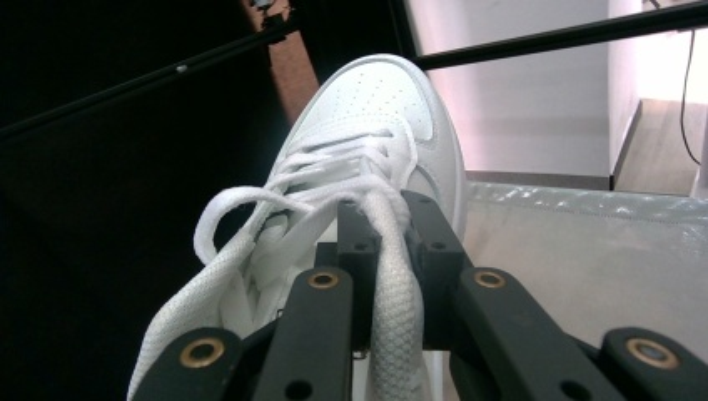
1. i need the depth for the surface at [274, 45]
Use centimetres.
~134.1 centimetres
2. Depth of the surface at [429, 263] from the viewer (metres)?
~0.080 metres
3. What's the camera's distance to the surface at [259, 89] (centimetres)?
~132.0 centimetres
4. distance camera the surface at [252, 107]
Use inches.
~51.5 inches
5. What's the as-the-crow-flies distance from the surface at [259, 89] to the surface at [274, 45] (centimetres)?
~17.7 centimetres
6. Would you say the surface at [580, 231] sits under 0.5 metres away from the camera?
yes
